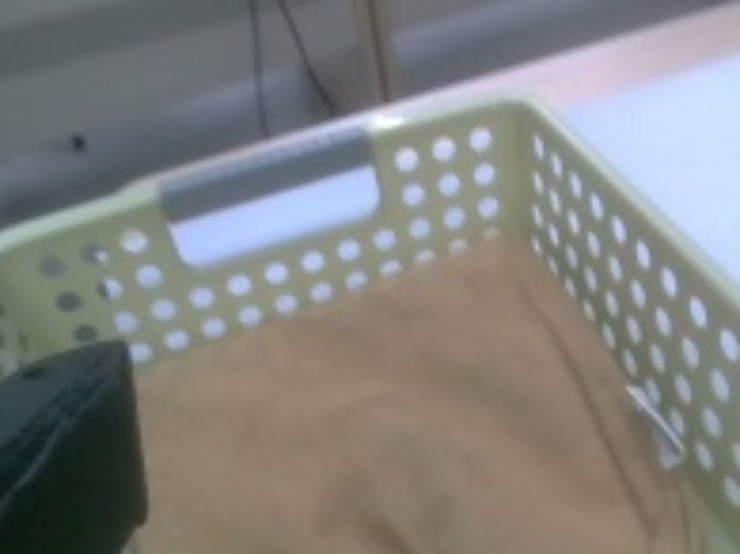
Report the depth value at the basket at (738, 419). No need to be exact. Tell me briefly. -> Somewhere near 22 centimetres.
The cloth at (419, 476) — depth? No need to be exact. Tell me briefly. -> Maybe 25 centimetres.
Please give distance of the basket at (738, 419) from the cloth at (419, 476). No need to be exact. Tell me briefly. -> Roughly 9 centimetres.
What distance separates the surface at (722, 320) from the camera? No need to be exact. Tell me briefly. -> Maybe 22 centimetres.
